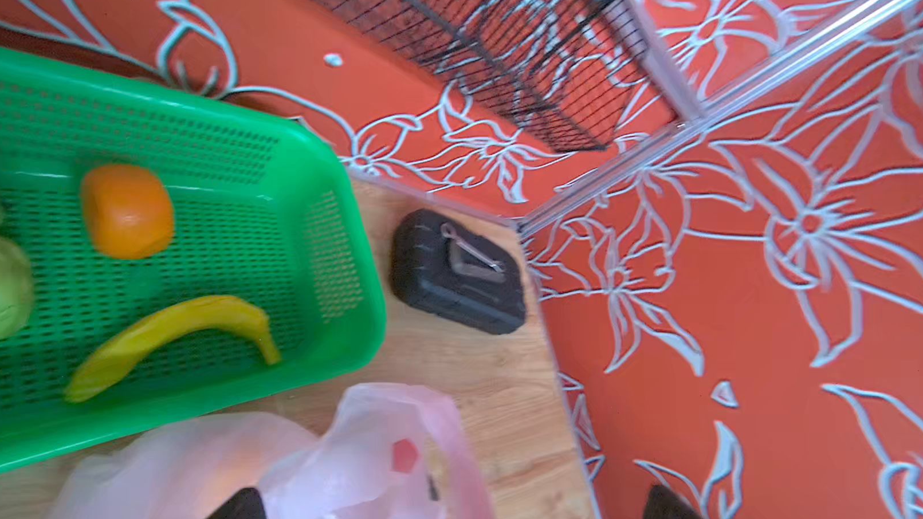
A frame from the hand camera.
**Question:** Is the banana lost if only the left half of the frame is kept?
**Answer:** no

**Question:** Is the banana inside a full-height crop that spans from the image's right edge to the gripper?
**Answer:** no

